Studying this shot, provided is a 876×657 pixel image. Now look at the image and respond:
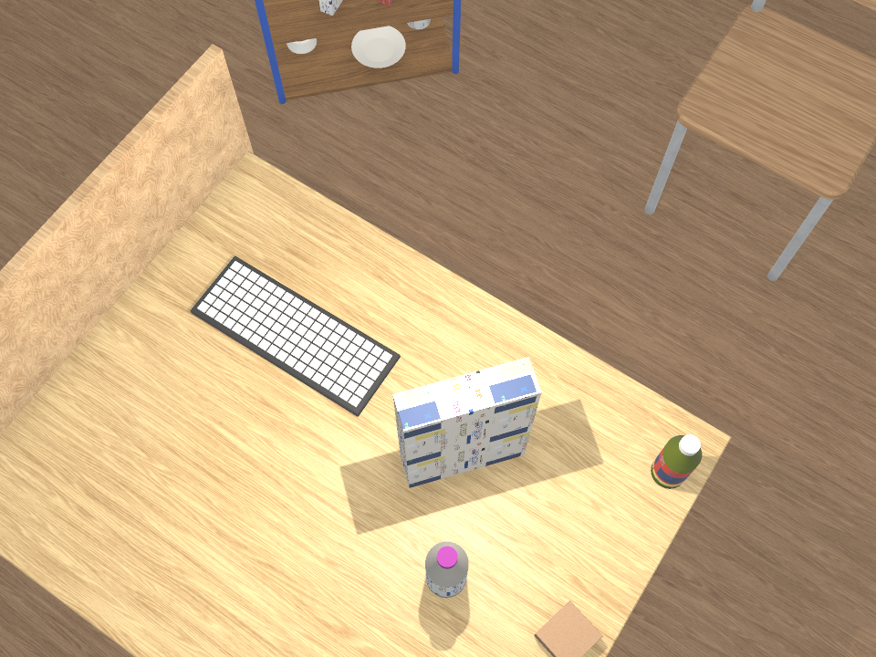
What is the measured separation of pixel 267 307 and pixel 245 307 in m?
0.038

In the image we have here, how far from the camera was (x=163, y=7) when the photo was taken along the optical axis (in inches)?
121.77

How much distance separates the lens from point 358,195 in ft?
9.275

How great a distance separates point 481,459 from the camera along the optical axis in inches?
63.50

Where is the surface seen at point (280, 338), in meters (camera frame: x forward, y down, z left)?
(1.734, 0.017, 0.273)

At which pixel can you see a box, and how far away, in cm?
[568, 633], 152.9 cm

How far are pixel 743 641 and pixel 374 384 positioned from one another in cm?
122.7

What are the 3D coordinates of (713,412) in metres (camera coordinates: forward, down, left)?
(2.571, 0.217, -0.708)

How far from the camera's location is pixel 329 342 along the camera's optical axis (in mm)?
1731

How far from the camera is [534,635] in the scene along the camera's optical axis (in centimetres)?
155.0

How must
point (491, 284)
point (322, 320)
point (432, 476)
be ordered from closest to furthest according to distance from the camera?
point (432, 476)
point (322, 320)
point (491, 284)

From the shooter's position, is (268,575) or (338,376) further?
(338,376)

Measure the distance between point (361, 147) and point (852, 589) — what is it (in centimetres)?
174.5

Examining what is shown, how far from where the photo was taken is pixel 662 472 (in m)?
1.598

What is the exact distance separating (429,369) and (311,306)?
237 mm

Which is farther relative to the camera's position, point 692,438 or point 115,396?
point 115,396

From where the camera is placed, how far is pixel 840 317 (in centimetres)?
267.8

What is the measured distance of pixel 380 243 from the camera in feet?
5.996
